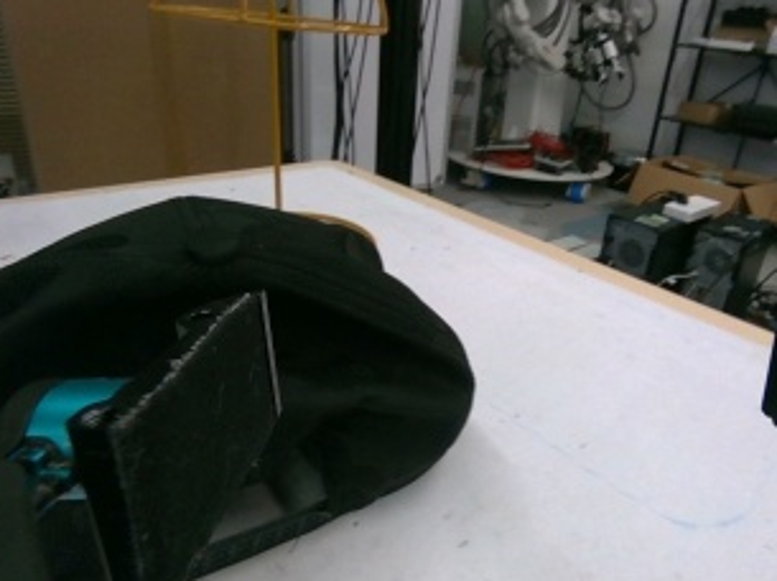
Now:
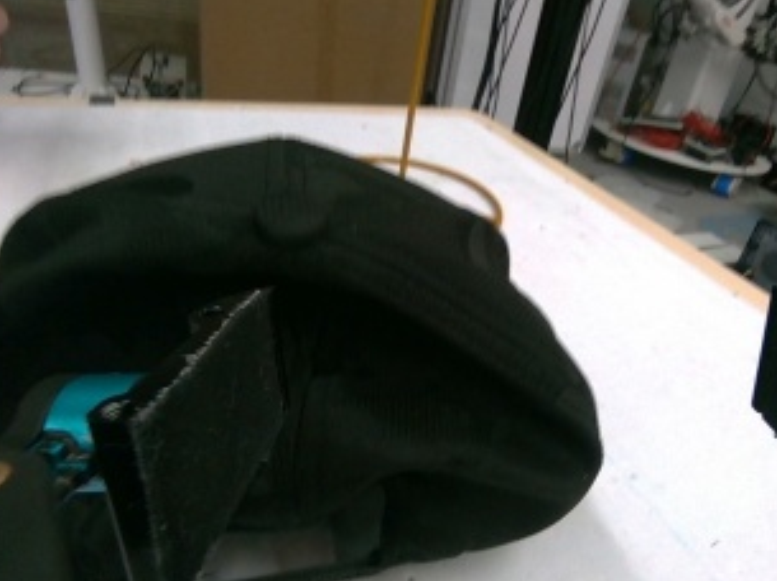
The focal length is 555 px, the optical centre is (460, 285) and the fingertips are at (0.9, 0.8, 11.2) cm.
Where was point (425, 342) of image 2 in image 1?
[328, 319]
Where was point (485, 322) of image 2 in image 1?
[368, 296]
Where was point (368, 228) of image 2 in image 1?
[270, 244]
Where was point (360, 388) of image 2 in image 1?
[287, 364]
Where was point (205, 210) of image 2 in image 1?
[145, 251]
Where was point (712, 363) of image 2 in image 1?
[567, 324]
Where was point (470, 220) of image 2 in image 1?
[344, 231]
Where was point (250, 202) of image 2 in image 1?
[179, 240]
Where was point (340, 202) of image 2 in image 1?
[245, 231]
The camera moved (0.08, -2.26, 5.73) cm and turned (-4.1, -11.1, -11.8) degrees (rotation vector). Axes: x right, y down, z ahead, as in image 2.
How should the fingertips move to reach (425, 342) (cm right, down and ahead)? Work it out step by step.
Match in image 1: (328, 319)
Lens distortion: small
Corrected for the turn = (328, 319) rotated by (4.1, 11.1, 11.8) degrees = (437, 263)
Shift in y = 263 - 342 = -79 px
Pixels from centre = 263 - 285 = -22 px
Depth = (focal length * move down - pixels from centre * move ahead) / shift = (555 * (-2.26) - (-22) * 5.73) / (-79) = (-1254.3 - (-126.06)) / (-79) = -1128.24 / (-79) = 14.3 cm
Right of the camera = (x - centre x) * depth / focal length = (425 - 460) * 14.3 / 555 = -0.9 cm
Down from the camera = (y - centre y) * depth / focal length = (342 - 285) * 14.3 / 555 = 1.5 cm
Offset = (right, down, depth) - fingertips = (-0.9, 1.5, 14.3) - (0.9, 0.8, 11.2) = (-1.8, 0.7, 3.1) cm
Between the fingers? no
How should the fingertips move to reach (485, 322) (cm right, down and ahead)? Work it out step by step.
Match in image 1: (368, 296)
Lens distortion: small
Corrected for the turn = (368, 296) rotated by (4.1, 11.1, 11.8) degrees = (479, 249)
Shift in y = 249 - 322 = -73 px
Pixels from centre = 249 - 285 = -36 px
Depth = (focal length * move down - pixels from centre * move ahead) / shift = (555 * (-2.26) - (-36) * 5.73) / (-73) = (-1254.3 - (-206.28)) / (-73) = -1048.02 / (-73) = 14.4 cm
Right of the camera = (x - centre x) * depth / focal length = (485 - 460) * 14.4 / 555 = 0.6 cm
Down from the camera = (y - centre y) * depth / focal length = (322 - 285) * 14.4 / 555 = 1.0 cm
Offset = (right, down, depth) - fingertips = (0.6, 1.0, 14.4) - (0.9, 0.8, 11.2) = (-0.3, 0.2, 3.2) cm
Between the fingers? no
